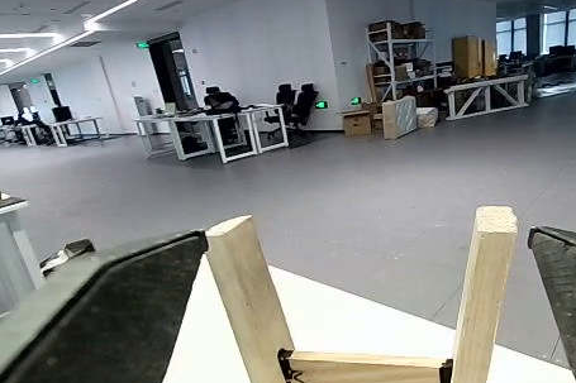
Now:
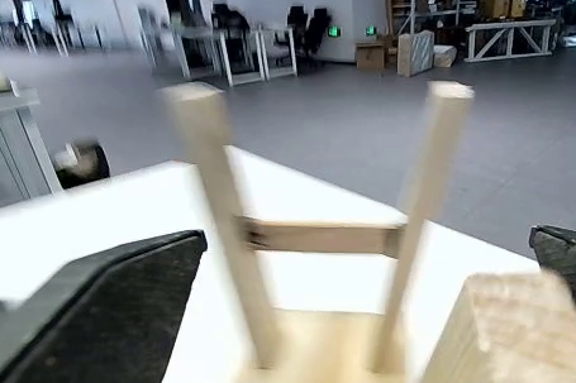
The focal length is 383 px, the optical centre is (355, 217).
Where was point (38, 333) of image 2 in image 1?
on the gripper
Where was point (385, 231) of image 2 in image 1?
moved
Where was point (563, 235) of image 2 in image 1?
on the gripper
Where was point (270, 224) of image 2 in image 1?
moved
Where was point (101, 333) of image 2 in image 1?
on the gripper
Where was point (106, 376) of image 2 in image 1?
on the gripper
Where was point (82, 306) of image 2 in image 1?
on the gripper
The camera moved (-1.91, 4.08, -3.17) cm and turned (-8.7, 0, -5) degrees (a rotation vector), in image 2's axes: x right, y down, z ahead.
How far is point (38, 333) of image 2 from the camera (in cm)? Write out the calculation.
In image 1: it moves with the camera, so can't triangulate
Depth by eye ≈ 5.2 cm
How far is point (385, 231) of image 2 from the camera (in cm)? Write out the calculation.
In image 1: it moved, so can't triangulate
Depth by eye ≈ 21.7 cm
